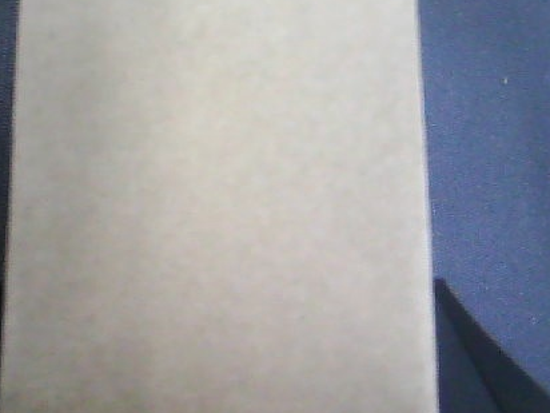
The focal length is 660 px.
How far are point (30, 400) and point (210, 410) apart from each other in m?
0.021

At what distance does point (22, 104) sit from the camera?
0.266 feet

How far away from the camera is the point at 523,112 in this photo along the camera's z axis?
1.024 ft

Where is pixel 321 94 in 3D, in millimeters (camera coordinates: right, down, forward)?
(6, -14, 85)

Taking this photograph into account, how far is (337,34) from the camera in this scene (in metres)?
0.086

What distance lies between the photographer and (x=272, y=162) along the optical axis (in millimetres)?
83

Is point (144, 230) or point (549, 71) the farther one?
point (549, 71)

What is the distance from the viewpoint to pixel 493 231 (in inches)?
11.66

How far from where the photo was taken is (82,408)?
77mm

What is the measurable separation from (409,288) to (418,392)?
0.038 feet

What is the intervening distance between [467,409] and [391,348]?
0.42 inches

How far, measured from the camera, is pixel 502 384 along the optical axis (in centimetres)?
8.3

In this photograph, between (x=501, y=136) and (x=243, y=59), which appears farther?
(x=501, y=136)

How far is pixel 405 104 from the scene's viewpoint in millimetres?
86

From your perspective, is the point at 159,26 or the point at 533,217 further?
the point at 533,217

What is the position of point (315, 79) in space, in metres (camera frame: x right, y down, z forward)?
(0.005, -0.016, 0.085)

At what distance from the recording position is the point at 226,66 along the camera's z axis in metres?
0.084

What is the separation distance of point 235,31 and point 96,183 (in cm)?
2.7

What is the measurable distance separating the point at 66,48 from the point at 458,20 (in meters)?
0.264

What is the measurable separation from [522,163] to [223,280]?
10.06 inches

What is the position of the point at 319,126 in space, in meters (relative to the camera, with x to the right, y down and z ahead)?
(0.006, -0.010, 0.084)
